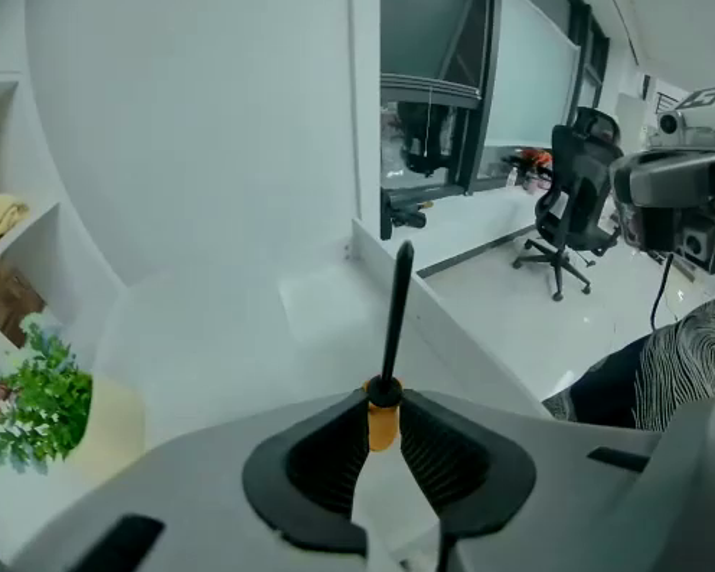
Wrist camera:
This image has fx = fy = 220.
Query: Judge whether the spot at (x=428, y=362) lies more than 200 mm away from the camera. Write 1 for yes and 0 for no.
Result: 1
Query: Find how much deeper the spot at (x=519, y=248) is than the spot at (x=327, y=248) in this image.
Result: Around 1053 mm.
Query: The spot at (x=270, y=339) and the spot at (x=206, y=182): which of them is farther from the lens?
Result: The spot at (x=206, y=182).
